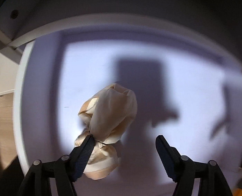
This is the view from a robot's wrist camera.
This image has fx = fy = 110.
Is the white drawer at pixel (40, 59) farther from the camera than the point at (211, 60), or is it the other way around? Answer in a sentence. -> Between the white drawer at pixel (40, 59) and the point at (211, 60), the greater distance from the camera belongs to the point at (211, 60).
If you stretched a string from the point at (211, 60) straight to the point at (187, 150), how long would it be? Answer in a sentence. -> The estimated distance from the point at (187, 150) to the point at (211, 60) is 23.0 centimeters.
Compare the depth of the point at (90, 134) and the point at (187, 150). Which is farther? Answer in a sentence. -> Between the point at (90, 134) and the point at (187, 150), the object deeper in the scene is the point at (187, 150).
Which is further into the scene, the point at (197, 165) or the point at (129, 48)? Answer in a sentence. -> Given the point at (197, 165) and the point at (129, 48), the farther one from the lens is the point at (129, 48).
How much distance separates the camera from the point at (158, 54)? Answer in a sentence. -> Relative to the camera, the point at (158, 54) sits at a depth of 17.4 centimeters.
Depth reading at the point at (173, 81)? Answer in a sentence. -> The range from the camera to the point at (173, 81) is 16.9 centimeters.
